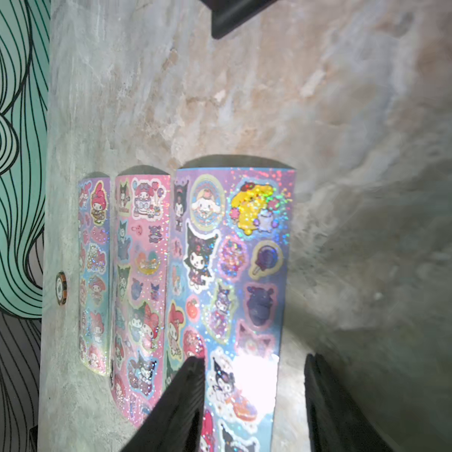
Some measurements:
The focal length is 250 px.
- Which image direction, left or right, takes a centred tool toward the round token seen at <60, 284>?
= left
- If the camera image were accidentally flipped horizontally once, which side of the gripper would the round token seen at <60, 284> be on, right or left?
= right
